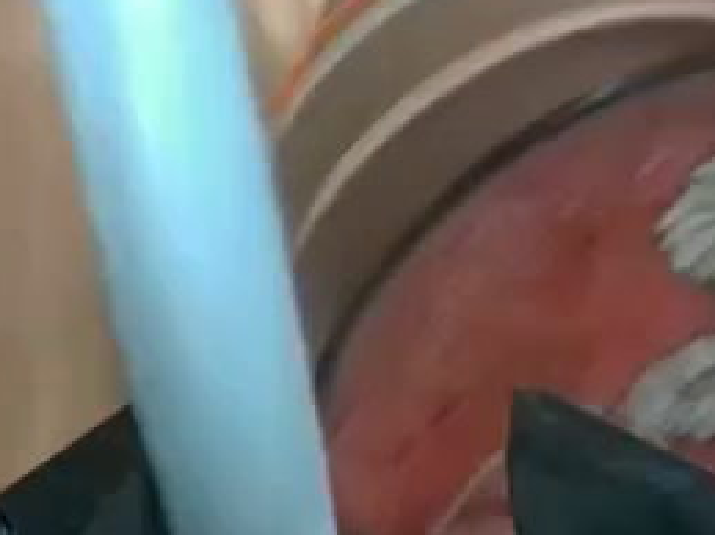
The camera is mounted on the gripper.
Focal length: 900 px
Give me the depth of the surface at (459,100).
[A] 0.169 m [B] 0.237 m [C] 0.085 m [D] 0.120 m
[B] 0.237 m
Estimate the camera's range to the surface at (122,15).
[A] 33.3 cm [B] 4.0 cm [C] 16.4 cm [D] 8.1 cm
[D] 8.1 cm
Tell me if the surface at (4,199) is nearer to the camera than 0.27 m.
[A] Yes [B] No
[B] No
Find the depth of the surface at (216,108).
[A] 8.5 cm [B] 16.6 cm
[A] 8.5 cm
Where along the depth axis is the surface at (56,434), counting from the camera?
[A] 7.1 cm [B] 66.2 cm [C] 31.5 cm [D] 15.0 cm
[C] 31.5 cm
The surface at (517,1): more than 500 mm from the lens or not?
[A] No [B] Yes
[A] No
